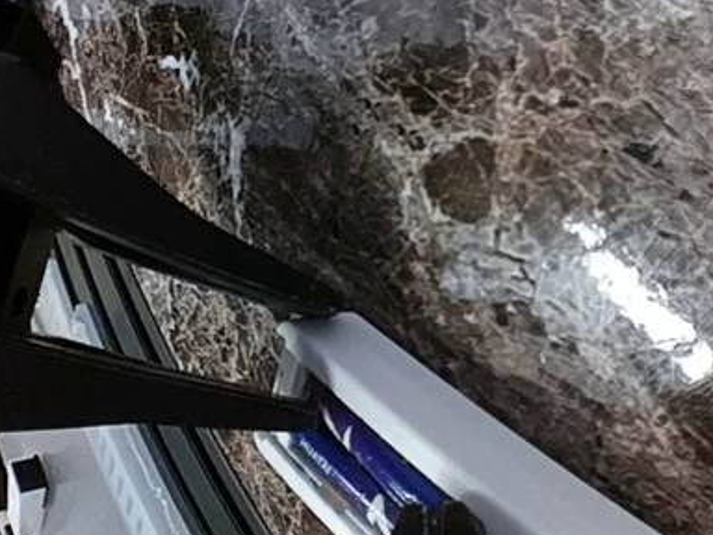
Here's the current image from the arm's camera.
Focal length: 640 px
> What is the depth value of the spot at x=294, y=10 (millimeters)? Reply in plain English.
Estimated at 145 mm.
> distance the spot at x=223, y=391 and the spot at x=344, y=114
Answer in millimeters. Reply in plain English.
Close to 64 mm.
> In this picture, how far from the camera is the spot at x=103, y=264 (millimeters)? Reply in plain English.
263 mm, roughly.
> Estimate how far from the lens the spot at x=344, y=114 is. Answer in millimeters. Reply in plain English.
The spot at x=344, y=114 sits about 136 mm away.
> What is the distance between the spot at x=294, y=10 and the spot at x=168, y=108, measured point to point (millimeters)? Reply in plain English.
74 mm
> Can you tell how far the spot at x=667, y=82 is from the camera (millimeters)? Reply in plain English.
It's roughly 82 mm from the lens.
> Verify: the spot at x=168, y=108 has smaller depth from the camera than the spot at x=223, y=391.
No.
